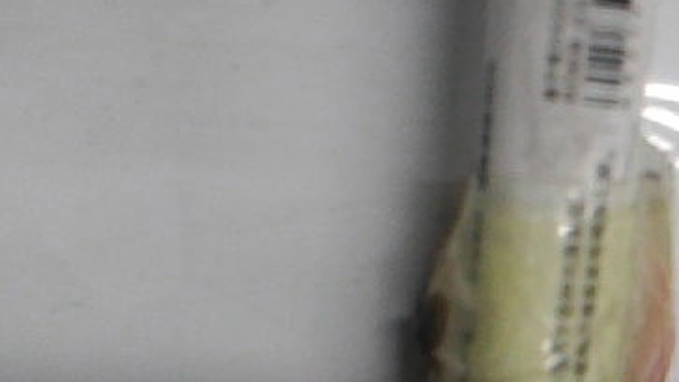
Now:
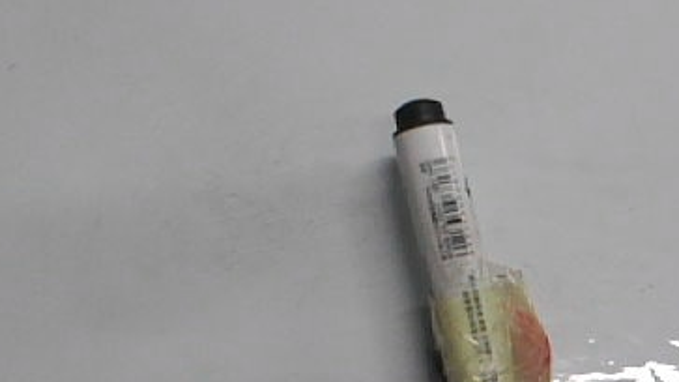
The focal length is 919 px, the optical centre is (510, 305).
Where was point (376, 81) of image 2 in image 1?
out of view
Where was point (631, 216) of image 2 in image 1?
out of view
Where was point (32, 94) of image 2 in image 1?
out of view
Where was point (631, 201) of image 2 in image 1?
out of view
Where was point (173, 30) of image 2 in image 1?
out of view
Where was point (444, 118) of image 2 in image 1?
out of view
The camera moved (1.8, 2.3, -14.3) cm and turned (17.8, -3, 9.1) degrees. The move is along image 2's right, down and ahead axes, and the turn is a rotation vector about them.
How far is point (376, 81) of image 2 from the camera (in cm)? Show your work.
Same point in image 1: out of view, so can't triangulate
Estimated depth ~ 25.2 cm
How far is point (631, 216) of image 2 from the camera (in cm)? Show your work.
Same point in image 1: out of view, so can't triangulate
Estimated depth ~ 25.6 cm
